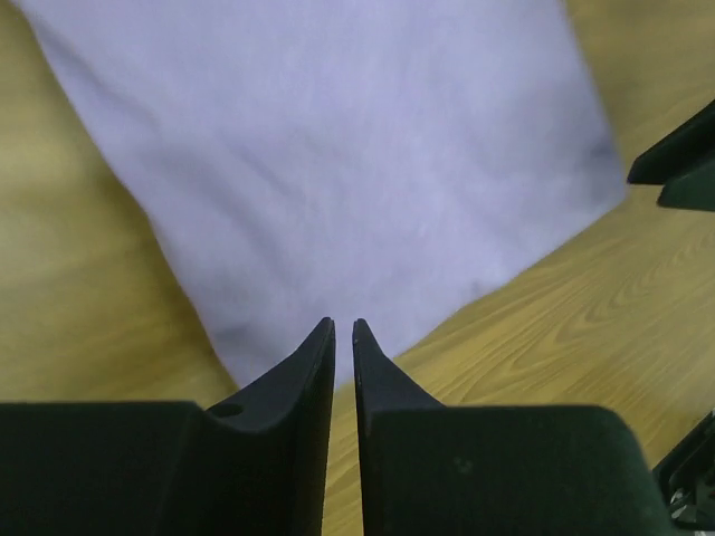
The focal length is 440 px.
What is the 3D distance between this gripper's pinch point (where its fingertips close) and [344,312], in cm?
5.9

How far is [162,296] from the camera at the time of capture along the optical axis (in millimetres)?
174

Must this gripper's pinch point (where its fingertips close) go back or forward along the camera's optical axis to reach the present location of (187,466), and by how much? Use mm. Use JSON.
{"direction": "back", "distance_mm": 110}

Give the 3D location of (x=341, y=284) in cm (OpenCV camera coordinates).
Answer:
(-0.9, 0.5, 20.3)

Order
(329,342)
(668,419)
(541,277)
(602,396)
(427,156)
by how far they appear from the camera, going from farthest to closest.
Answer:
(668,419), (602,396), (541,277), (427,156), (329,342)

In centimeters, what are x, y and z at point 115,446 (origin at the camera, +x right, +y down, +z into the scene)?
(-1.8, 1.3, 3.2)

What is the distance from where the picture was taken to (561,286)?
1.012 feet

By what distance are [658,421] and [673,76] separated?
0.309 m

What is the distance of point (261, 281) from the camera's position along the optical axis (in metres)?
0.182

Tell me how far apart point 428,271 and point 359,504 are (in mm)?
133

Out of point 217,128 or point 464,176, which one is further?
point 464,176

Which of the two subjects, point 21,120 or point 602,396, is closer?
point 21,120

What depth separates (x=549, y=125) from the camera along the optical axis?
27.3cm

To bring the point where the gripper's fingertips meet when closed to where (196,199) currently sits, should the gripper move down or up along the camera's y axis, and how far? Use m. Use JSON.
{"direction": "up", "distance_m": 0.045}

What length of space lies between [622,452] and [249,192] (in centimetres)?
16.6

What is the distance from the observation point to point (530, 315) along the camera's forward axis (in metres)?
0.294

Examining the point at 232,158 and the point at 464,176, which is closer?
the point at 232,158

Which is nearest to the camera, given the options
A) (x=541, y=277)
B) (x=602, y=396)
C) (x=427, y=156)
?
(x=427, y=156)

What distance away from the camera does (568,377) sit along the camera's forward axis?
327mm

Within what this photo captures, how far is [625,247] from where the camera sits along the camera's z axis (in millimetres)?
346

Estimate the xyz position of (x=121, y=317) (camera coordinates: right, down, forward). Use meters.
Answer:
(-0.092, 0.017, 0.167)

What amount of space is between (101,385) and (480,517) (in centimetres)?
17.6

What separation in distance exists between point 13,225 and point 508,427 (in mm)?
174

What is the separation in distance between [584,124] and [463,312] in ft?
0.527

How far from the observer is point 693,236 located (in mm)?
403

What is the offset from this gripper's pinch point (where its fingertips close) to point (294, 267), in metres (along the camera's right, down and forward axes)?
(-0.023, -0.019, 0.040)

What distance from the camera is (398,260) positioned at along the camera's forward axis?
0.217 m
